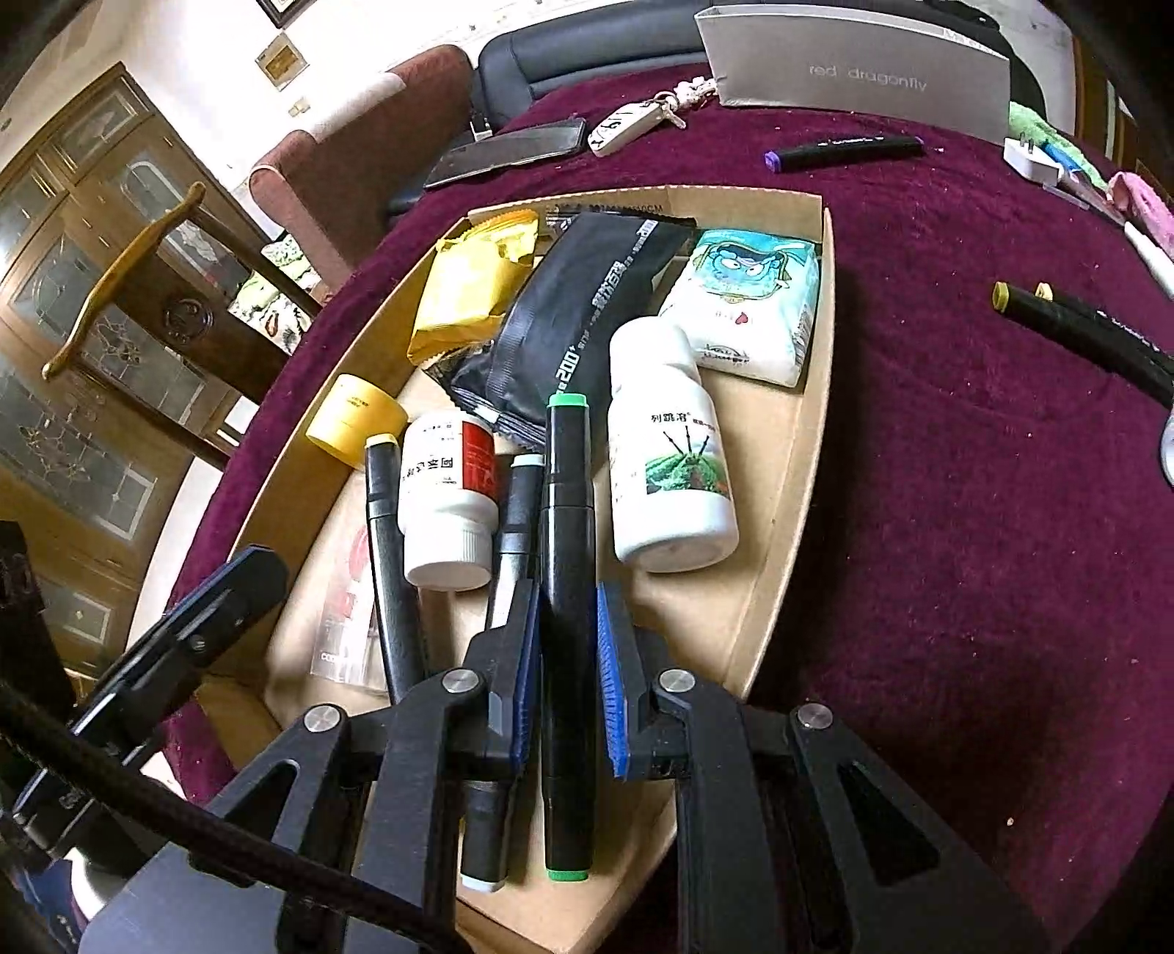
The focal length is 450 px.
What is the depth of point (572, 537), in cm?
12.3
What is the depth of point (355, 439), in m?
0.179
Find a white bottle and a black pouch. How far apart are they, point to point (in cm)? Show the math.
White bottle: at (674, 521), depth ≈ 10.9 cm
Black pouch: at (593, 282), depth ≈ 15.9 cm
Offset across the image ≈ 8.6 cm
Depth offset = 15.9 - 10.9 = 5.0 cm
Total distance = √(offset across the image² + depth offset²) = √(8.6² + 5.0²) = 9.9 cm
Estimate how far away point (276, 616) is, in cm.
18.8
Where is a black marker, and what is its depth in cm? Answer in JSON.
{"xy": [569, 494], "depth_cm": 12.8}
